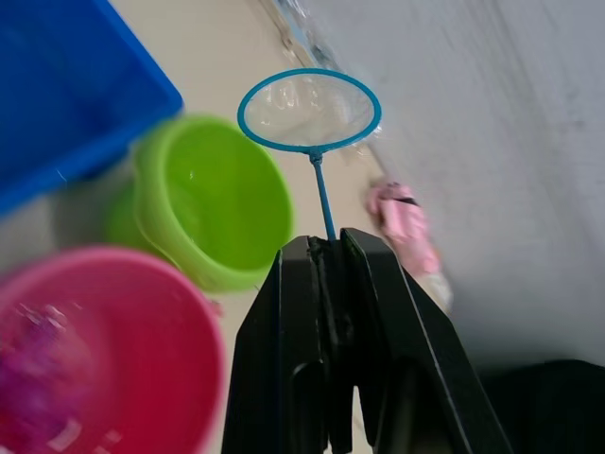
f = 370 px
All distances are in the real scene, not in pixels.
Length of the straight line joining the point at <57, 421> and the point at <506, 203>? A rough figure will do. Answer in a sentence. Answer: The vector from the point at <57, 421> to the point at <506, 203> has a length of 0.70 meters.
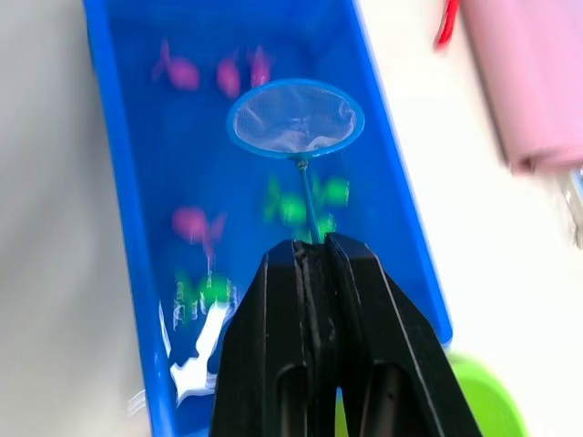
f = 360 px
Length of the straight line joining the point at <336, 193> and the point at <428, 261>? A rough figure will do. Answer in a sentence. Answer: The vector from the point at <336, 193> to the point at <428, 261> has a length of 0.09 meters.
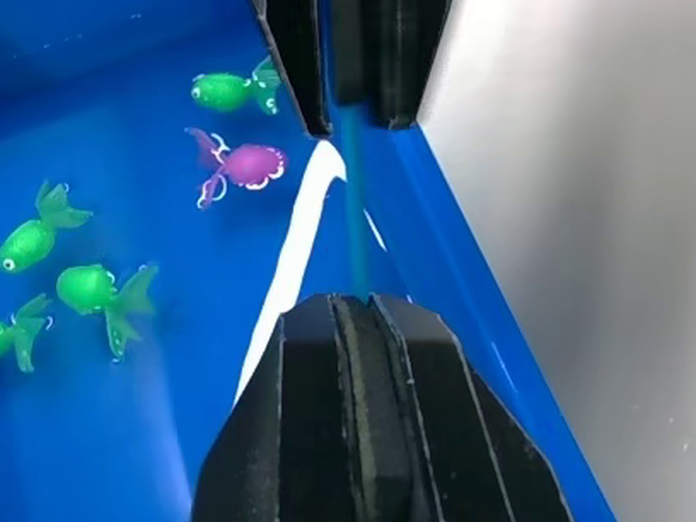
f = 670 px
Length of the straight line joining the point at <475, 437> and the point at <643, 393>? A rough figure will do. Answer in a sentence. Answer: The vector from the point at <475, 437> to the point at <643, 393> has a length of 0.19 meters.
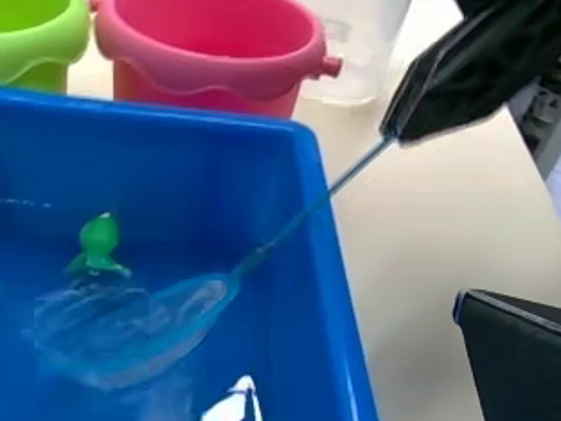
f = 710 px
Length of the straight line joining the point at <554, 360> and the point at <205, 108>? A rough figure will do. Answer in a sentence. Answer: The vector from the point at <554, 360> to the point at <205, 108> has a length of 0.27 meters.
